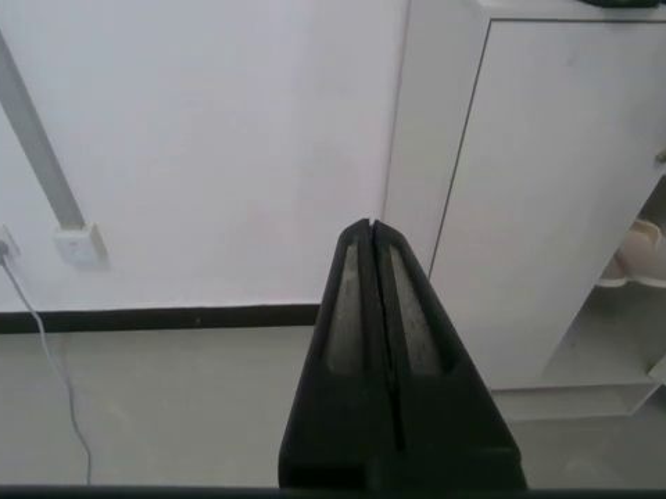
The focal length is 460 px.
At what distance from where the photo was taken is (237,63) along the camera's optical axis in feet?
2.00

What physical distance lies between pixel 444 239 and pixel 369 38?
0.30 m

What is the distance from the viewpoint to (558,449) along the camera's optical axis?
83.5cm

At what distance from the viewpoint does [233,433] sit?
81.6 cm

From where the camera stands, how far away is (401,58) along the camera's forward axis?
620mm

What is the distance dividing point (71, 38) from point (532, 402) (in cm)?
95.7

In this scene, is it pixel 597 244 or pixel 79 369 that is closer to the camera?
pixel 597 244

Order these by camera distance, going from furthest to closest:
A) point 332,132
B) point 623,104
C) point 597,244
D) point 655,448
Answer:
point 655,448
point 332,132
point 597,244
point 623,104

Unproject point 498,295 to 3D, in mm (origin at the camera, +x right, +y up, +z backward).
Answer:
(210, -59, -574)

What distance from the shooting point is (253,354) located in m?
0.92

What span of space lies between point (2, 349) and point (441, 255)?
89.9cm

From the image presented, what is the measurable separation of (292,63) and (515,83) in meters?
0.34

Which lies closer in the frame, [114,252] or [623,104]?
[623,104]

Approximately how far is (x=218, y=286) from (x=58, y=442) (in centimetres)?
38.8

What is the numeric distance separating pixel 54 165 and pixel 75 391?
1.440 ft

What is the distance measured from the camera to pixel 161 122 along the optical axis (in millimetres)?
654

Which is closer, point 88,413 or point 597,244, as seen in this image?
point 597,244

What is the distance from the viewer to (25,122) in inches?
24.61

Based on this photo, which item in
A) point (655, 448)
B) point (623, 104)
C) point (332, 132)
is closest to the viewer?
point (623, 104)

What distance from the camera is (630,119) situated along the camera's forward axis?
0.41 metres

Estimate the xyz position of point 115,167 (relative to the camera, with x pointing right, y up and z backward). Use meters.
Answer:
(-0.333, 0.127, -0.695)

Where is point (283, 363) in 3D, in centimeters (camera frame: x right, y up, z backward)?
(-9.9, -22.9, -90.8)

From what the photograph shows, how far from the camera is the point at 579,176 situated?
17.89 inches
